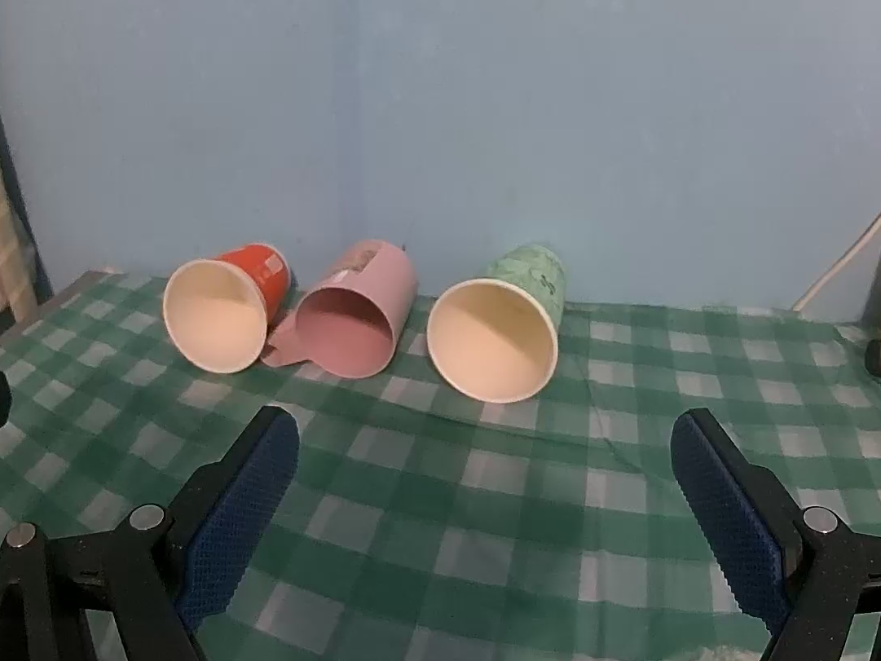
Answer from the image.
width (the pink mug) ... 2.9 inches
the green paper cup at (x=490, y=333) / the red paper cup at (x=218, y=304) distance ... 8.5 inches
depth at the red paper cup at (x=218, y=304) ... 14.1 inches
max dimension of the pink mug ... 4.3 inches
